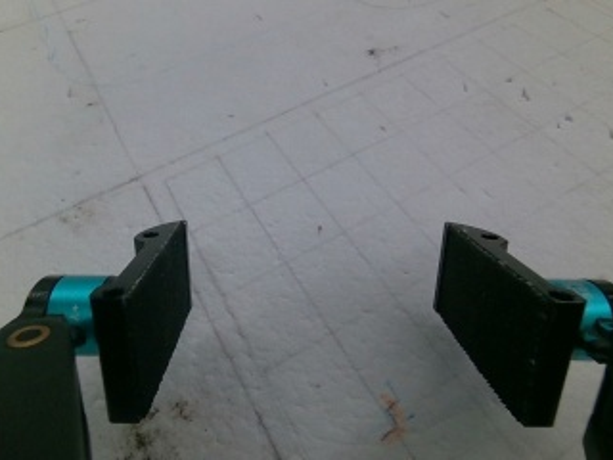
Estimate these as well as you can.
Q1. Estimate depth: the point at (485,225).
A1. 12.9cm

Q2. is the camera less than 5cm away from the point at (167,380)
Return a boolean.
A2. false

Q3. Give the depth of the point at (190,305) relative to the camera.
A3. 11.3cm

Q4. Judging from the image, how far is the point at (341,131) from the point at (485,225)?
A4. 5.7cm

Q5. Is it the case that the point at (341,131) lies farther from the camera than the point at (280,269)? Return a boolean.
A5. true

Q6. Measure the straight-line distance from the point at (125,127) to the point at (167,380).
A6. 9.8cm

